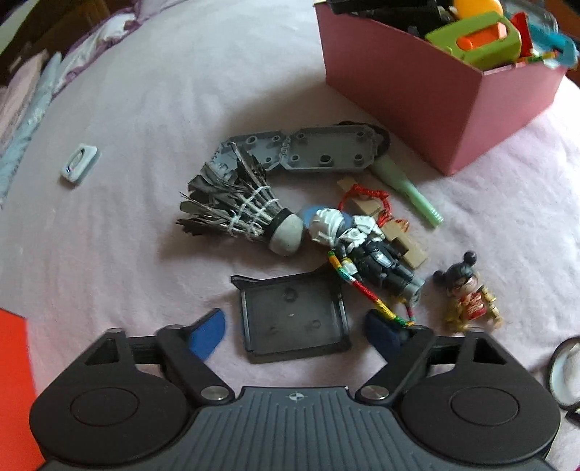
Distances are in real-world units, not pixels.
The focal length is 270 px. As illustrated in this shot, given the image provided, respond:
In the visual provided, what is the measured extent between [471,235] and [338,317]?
10.5 centimetres

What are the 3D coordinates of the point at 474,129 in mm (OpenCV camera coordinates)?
(116, -77, 136)

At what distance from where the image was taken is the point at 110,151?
0.276 m

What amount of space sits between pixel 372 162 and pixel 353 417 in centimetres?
15.6

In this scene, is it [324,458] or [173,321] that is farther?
[173,321]

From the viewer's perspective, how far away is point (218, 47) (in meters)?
0.345

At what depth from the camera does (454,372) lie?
6.2 cm

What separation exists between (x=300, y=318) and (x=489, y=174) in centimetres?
18.0

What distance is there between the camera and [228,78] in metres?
0.285

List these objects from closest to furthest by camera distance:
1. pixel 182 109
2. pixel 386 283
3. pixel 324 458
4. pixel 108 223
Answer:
1. pixel 324 458
2. pixel 386 283
3. pixel 108 223
4. pixel 182 109

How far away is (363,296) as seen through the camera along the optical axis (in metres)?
0.152

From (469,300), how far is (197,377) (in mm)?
141

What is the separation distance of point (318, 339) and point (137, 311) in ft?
0.444

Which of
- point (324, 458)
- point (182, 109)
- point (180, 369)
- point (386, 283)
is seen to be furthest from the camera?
point (182, 109)

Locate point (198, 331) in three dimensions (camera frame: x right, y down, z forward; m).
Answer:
(-0.042, 0.036, 0.107)

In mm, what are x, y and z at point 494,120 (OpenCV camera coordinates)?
(142, -92, 138)

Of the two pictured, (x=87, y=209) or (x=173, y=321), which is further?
(x=87, y=209)

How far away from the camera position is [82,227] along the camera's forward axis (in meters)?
0.229

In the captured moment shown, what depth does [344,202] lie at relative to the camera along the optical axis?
0.169 m

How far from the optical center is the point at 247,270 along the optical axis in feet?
0.566

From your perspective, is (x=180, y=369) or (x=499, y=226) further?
(x=499, y=226)

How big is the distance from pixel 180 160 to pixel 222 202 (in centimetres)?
11.0

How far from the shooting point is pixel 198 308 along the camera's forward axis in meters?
0.168
